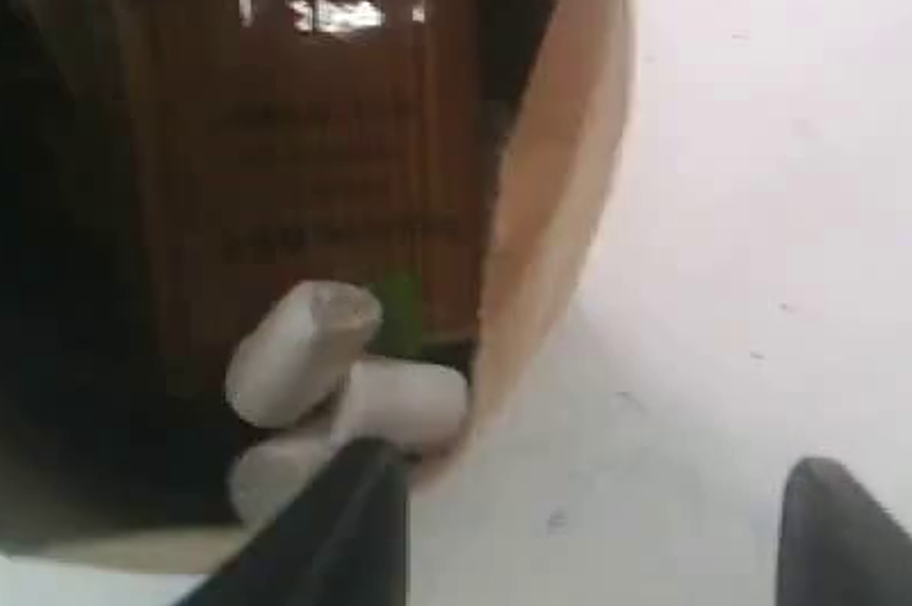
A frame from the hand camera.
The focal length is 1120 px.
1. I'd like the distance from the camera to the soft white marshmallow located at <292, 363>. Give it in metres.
0.249
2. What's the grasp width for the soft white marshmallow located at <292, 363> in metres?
0.023
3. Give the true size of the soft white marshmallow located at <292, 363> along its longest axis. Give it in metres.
0.039
